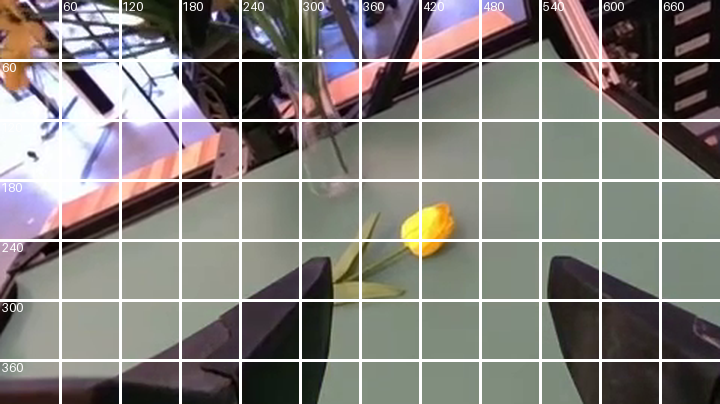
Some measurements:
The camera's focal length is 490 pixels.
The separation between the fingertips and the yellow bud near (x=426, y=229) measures 29 cm.
